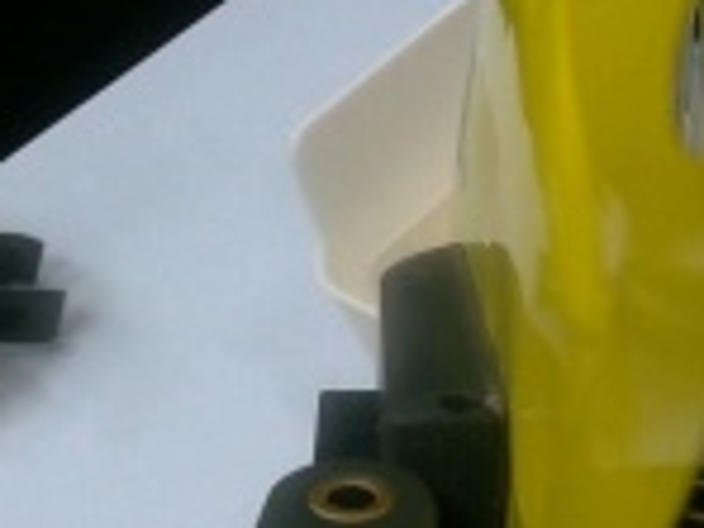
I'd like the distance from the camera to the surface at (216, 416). 382 mm
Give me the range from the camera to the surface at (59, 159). 572 mm
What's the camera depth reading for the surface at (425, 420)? 81 mm
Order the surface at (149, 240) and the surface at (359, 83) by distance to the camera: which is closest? The surface at (359, 83)
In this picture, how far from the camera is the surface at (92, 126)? 590 mm
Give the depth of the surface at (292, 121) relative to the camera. 528 mm
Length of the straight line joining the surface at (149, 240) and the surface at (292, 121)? 99 mm
